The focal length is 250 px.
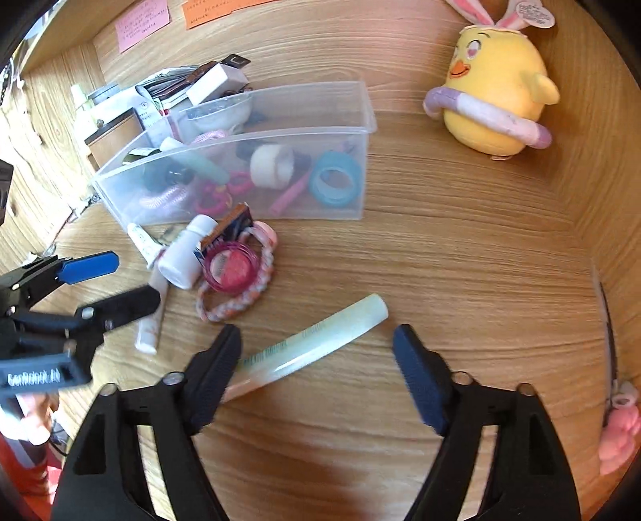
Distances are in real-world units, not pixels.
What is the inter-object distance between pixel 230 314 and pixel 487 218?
8.13 inches

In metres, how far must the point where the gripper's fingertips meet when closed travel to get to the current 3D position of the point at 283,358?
0.025

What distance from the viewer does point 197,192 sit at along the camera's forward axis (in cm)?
17.1

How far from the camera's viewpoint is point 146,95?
228mm

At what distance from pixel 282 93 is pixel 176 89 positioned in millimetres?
185

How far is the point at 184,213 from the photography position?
193 millimetres

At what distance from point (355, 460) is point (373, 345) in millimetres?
60

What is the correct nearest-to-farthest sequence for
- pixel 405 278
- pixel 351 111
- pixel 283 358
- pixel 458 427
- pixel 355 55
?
pixel 458 427 → pixel 283 358 → pixel 405 278 → pixel 351 111 → pixel 355 55

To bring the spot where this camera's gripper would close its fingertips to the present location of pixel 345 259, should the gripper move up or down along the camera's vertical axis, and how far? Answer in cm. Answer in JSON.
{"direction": "up", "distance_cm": 4.1}

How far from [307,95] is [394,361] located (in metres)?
0.270

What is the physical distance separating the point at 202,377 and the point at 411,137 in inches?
12.49

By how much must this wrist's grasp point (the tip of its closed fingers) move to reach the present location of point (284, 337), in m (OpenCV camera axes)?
(-0.018, 0.002, 0.001)

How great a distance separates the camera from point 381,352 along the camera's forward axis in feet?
0.388

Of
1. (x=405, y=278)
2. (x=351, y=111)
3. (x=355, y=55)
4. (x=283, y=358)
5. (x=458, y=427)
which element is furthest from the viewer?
(x=355, y=55)

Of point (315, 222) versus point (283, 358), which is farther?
point (315, 222)

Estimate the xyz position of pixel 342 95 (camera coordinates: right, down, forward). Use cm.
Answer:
(2.9, -18.8, 22.5)

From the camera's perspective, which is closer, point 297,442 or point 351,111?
point 297,442

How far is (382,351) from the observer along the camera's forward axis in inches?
4.68

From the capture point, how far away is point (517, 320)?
0.113 m

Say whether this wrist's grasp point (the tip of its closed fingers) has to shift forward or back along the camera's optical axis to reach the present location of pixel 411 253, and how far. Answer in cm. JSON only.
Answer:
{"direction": "forward", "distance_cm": 2.6}

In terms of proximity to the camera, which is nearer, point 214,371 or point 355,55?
point 214,371

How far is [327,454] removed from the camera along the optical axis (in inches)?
3.52

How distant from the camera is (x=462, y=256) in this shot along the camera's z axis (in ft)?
0.485

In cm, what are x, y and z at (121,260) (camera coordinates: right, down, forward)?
(-19.3, -0.5, 19.0)

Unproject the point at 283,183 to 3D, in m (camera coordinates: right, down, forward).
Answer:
(-0.021, -0.055, 0.158)

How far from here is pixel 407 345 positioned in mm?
93

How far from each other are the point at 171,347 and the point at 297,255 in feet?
0.341
